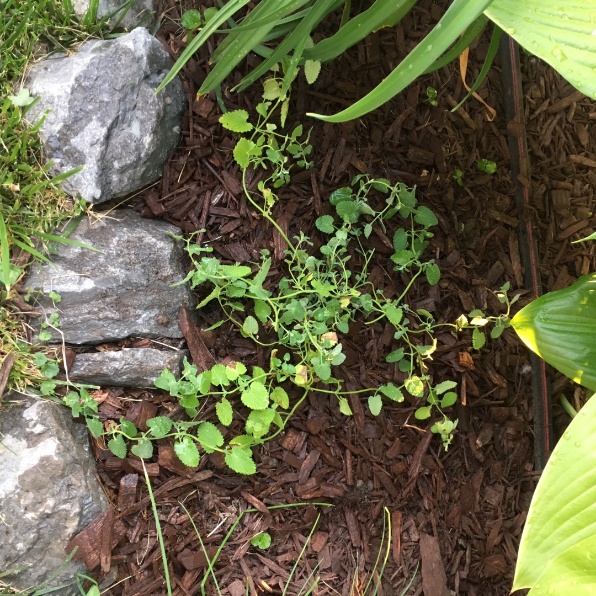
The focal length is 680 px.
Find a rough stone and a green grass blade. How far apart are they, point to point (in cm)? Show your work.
Rough stone: pixel (108, 113), depth ≈ 63.9 cm
Green grass blade: pixel (485, 65), depth ≈ 64.2 cm
Offset across the image ≈ 35.6 cm
Depth offset = 64.2 - 63.9 = 0.3 cm
Total distance = sqrt(offset across the image^2 + depth offset^2) = sqrt(35.6^2 + 0.3^2) = 35.6 cm
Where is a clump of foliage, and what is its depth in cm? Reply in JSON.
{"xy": [304, 307], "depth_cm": 66.6}
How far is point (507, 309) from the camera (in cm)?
73.0
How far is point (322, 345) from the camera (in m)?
0.667
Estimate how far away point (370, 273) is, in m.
0.712
